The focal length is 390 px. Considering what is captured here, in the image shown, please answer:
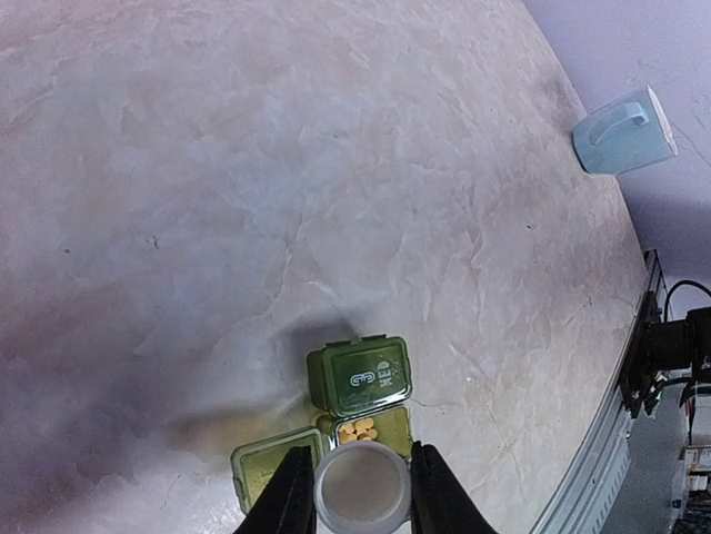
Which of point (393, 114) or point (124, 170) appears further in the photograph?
point (393, 114)

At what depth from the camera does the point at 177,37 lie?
0.527 feet

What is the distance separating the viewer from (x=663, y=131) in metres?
0.289

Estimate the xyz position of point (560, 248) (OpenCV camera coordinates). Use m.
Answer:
(0.180, -0.017, 0.316)

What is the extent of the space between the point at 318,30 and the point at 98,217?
169mm

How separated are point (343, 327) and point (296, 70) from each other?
0.140 meters

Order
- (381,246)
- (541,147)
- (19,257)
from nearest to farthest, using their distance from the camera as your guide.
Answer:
(19,257), (381,246), (541,147)

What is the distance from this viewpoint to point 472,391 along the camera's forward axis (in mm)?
223

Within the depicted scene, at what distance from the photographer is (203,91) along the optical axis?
165 mm

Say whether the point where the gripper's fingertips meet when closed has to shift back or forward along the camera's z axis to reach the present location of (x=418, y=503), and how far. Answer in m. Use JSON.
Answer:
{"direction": "back", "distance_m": 0.020}

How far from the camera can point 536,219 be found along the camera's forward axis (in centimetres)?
30.0

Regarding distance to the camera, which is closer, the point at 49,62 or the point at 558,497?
the point at 49,62

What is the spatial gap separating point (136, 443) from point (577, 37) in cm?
69.1

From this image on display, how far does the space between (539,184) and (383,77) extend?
0.570ft

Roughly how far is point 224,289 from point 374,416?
0.297 ft

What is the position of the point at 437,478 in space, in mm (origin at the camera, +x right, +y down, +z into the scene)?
(17, 45, 74)

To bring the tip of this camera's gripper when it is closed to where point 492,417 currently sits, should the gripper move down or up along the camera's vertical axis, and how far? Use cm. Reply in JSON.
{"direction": "down", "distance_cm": 4.5}

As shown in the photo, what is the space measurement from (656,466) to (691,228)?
0.375 metres

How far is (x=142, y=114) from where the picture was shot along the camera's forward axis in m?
0.147

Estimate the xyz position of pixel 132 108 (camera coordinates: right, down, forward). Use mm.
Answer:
(-99, -70, 144)

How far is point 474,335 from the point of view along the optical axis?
9.14 inches

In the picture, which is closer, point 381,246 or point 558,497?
point 381,246

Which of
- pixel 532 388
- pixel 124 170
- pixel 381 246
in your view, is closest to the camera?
pixel 124 170

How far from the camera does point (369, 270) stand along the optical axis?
198mm

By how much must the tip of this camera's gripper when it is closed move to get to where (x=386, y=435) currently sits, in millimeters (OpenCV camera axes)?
(13, 29, 81)

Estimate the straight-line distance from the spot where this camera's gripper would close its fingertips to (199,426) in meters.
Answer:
0.078

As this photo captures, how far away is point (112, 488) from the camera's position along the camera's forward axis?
113 millimetres
